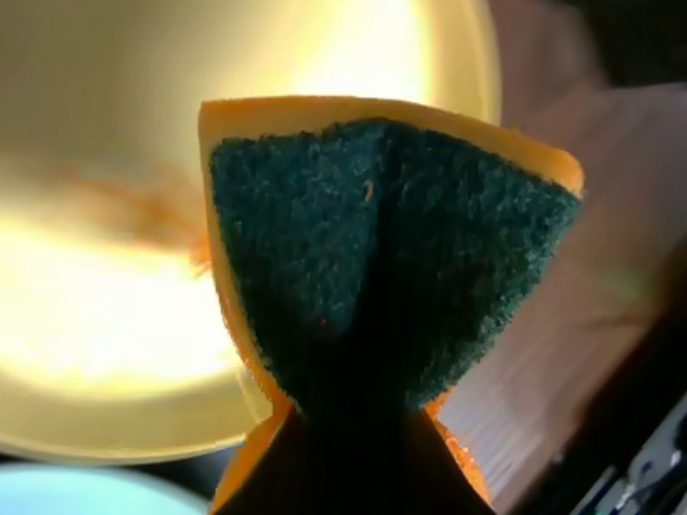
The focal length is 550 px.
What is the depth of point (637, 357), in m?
0.296
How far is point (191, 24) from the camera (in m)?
0.152
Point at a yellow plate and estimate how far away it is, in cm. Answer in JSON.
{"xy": [31, 34], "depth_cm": 13.8}
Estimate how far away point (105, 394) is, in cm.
16.4
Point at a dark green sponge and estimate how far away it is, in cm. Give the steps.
Pixel: (389, 228)
Edges: (238, 291), (554, 246)
Apparent size = √((554 - 238)² + (291 - 246)²) = 319 px
Actual size ≈ 4.3 cm
Depth = focal length × actual size / apparent size = 550 × 4.3 / 319 = 7.4 cm
